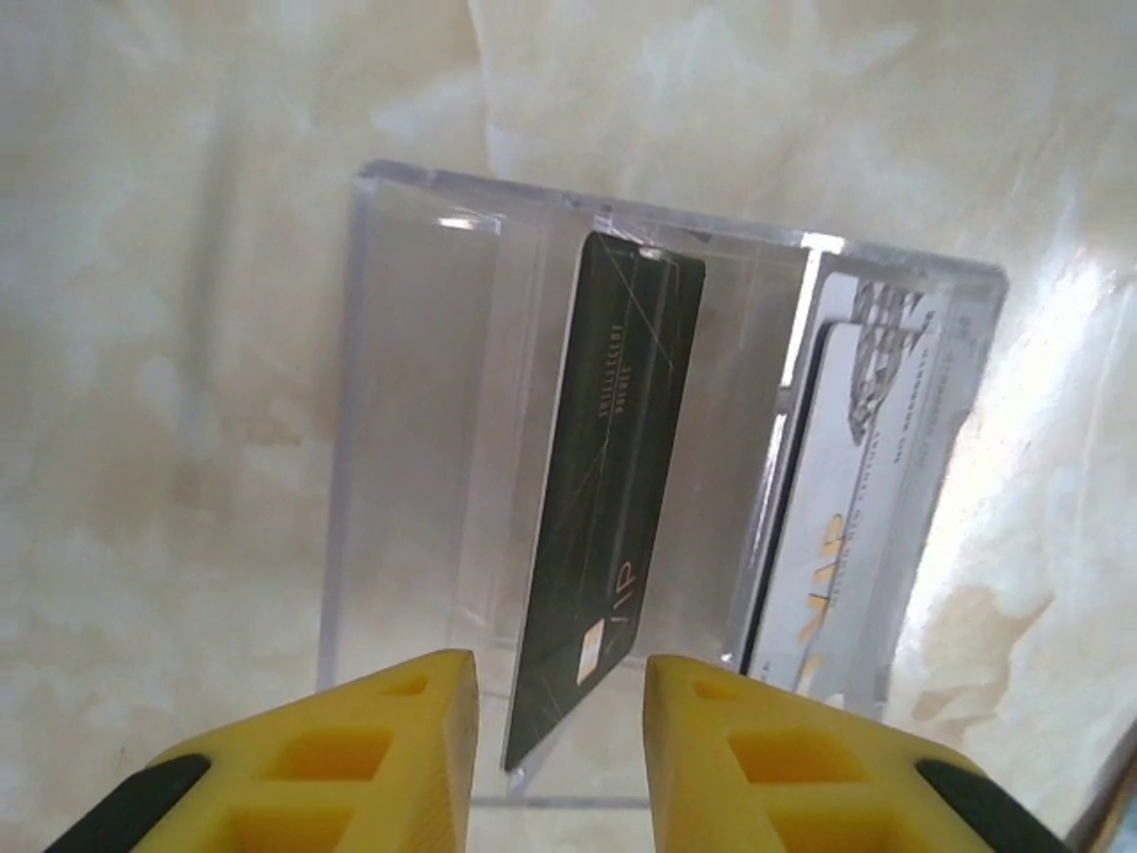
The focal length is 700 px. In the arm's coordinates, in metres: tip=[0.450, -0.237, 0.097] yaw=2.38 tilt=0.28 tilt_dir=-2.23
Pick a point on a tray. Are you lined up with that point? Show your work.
Tray: at (407, 409)
Spot straight below the gripper: (565, 629)
Gap right in the image ≈ -0.039 m
Gap up in the image ≈ 0.026 m
Image right, in the arm's axes = (cos(yaw), sin(yaw)) = (cos(2.38), sin(2.38)) = (-0.724, 0.690)
Image up, in the arm's axes = (-sin(yaw), cos(yaw)) = (-0.690, -0.724)
Move = gap right × image right + gap up × image up = -0.039 × (-0.724, 0.690) + 0.026 × (-0.690, -0.724) = (0.010, -0.046) m
New position = tip + move = (0.450, -0.237) + (0.010, -0.046) = (0.460, -0.283) m
Distance to move = √(0.010² + (-0.046)²) = 0.047 m
Lined up (within 0.02 m)? 0.047 ≥ 0.02, so no
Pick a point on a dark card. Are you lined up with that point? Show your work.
Dark card: at (612, 480)
Spot straight below the gripper: (565, 629)
Gap right in the image ≈ 0.008 m
Gap up in the image ≈ 0.021 m
Image right, in the arm's axes = (cos(yaw), sin(yaw)) = (cos(2.38), sin(2.38)) = (-0.724, 0.690)
Image up, in the arm's axes = (-sin(yaw), cos(yaw)) = (-0.690, -0.724)
Move = gap right × image right + gap up × image up = 0.008 × (-0.724, 0.690) + 0.021 × (-0.690, -0.724) = (-0.020, -0.010) m
New position = tip + move = (0.450, -0.237) + (-0.020, -0.010) = (0.430, -0.247) m
Distance to move = √((-0.020)² + (-0.010)²) = 0.022 m
Lined up (within 0.02 m)? 0.022 ≥ 0.02, so no
